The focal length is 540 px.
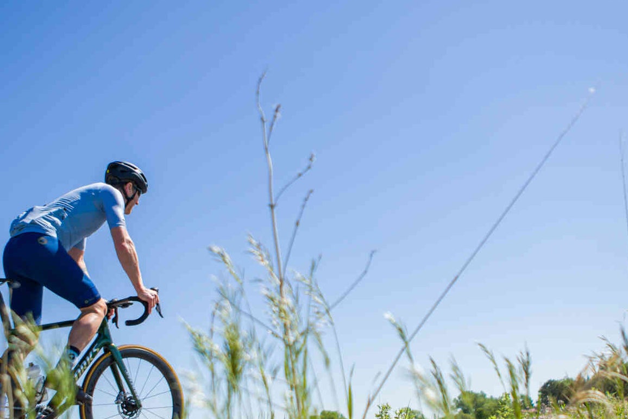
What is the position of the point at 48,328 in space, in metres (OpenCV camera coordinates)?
(-2.56, 1.18, 5.20)

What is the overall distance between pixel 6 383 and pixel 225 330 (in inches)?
25.2

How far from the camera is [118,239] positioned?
16.9 feet

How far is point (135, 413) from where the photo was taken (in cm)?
572

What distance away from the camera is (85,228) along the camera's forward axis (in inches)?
207

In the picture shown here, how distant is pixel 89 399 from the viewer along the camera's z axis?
536 centimetres

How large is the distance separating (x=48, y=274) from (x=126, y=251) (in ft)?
2.32

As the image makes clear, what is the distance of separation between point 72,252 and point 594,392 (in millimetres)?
5024

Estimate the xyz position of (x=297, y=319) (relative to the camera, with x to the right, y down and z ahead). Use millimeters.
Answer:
(-48, 339, 1612)

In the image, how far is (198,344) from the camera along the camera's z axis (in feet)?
5.13

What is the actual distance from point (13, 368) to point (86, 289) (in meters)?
3.92

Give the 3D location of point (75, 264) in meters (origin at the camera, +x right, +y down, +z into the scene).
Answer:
(-2.18, 0.53, 4.96)

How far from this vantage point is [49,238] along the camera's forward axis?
4.85 metres

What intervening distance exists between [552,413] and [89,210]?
4332 mm

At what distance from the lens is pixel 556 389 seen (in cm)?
501

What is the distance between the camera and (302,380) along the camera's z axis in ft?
4.96

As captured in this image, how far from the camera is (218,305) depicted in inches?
60.1
